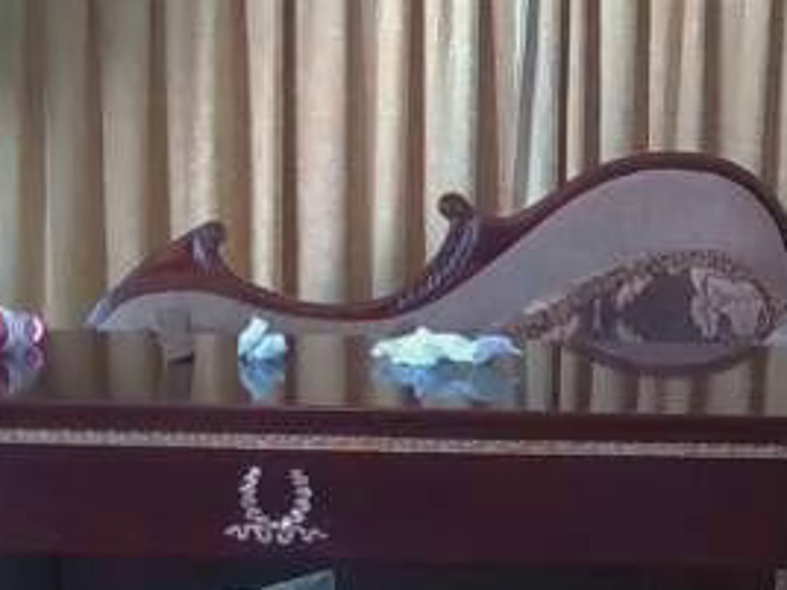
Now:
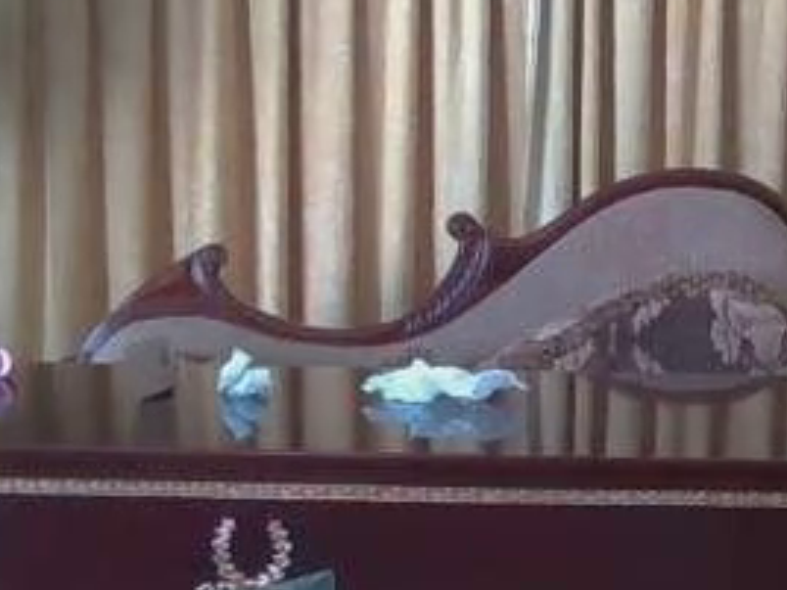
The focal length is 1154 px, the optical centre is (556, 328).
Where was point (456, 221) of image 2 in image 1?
[447, 201]
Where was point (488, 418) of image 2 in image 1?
[487, 380]
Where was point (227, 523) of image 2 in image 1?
[253, 471]
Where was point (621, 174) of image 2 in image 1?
[605, 157]
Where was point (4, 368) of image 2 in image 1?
[37, 334]
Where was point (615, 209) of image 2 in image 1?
[599, 191]
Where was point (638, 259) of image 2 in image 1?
[622, 238]
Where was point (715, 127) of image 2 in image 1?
[696, 112]
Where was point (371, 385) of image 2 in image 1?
[379, 350]
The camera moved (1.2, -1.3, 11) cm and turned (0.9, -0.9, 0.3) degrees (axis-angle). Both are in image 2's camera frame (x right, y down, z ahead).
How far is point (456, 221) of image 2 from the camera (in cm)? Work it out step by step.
Same point in image 1: (447, 201)
Lens distortion: small
Without the rotation = (447, 201) rotated by (-0.9, 0.9, -0.3) degrees = (465, 220)
Parallax in x = 465 - 456 = 9 px, too small to triangulate
Depth by eye ~ 257.1 cm
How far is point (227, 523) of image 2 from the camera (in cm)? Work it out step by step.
Same point in image 1: (253, 471)
Lens distortion: small
Without the rotation = (253, 471) rotated by (-0.9, 0.9, -0.3) degrees = (272, 490)
Parallax in x = 272 - 227 = 45 px
Pixels from centre = 272 - 556 = -284 px
Depth = (focal length * move right - pixels from centre * move ahead) / parallax = (1154 * 1.2 - (-284) * 11) / 45 = (1384.8 - (-3124)) / 45 = 4508.8 / 45 = 100.2 cm
